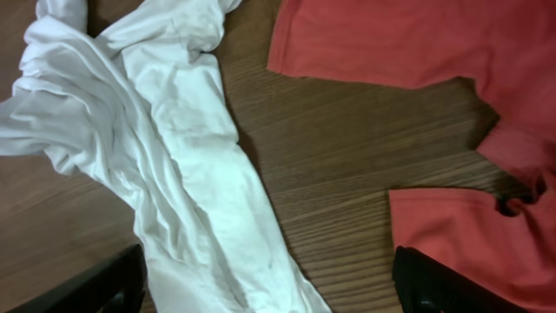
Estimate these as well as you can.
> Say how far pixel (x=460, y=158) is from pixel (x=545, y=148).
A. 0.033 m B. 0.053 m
B
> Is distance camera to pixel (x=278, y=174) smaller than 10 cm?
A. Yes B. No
B
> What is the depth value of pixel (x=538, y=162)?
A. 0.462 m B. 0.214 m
B
